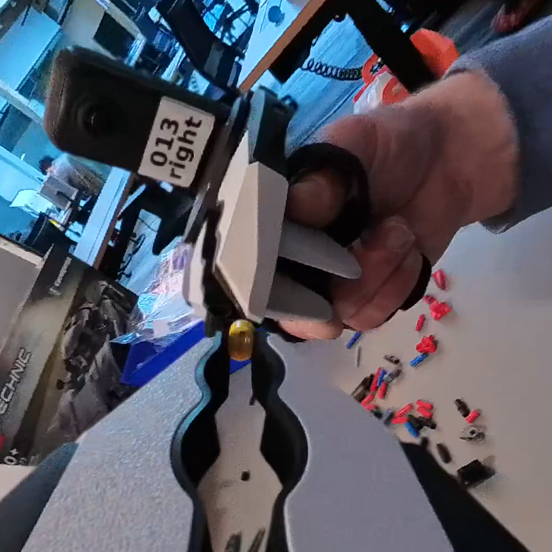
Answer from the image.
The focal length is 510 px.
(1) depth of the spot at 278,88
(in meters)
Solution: 4.177 m
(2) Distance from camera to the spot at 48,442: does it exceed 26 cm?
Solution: yes
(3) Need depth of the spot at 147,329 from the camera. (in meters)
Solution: 0.708 m
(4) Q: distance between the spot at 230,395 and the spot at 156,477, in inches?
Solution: 23.3 in
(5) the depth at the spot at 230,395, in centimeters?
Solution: 65.5 cm
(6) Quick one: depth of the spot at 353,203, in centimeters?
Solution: 22.0 cm
